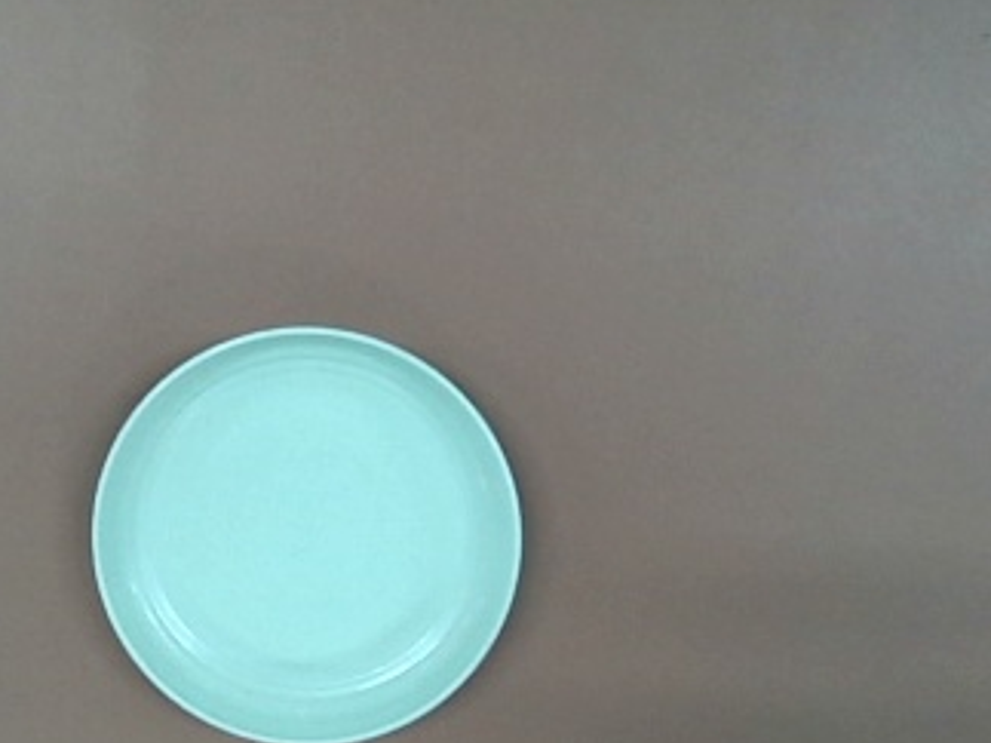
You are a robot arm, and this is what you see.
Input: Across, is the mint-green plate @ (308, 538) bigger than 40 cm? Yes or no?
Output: No.
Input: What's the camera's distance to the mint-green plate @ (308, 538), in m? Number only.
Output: 0.569
